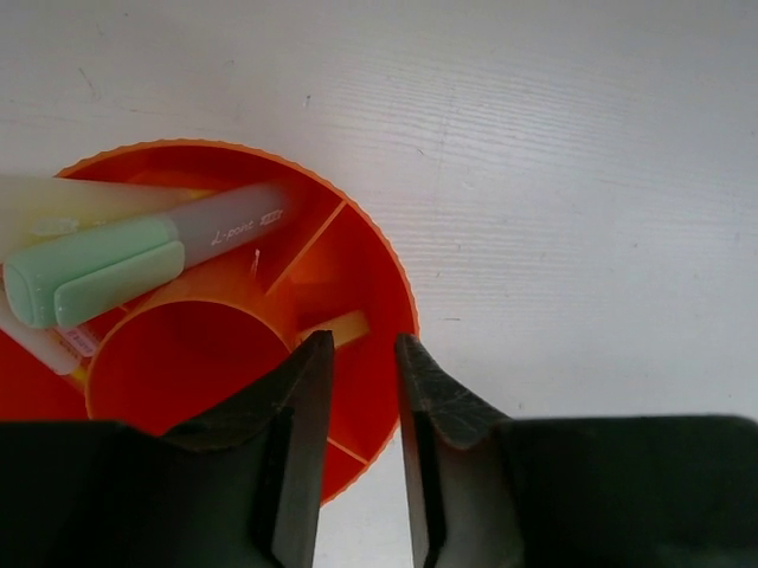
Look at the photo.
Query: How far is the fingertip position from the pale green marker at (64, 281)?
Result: 8.4 cm in a straight line.
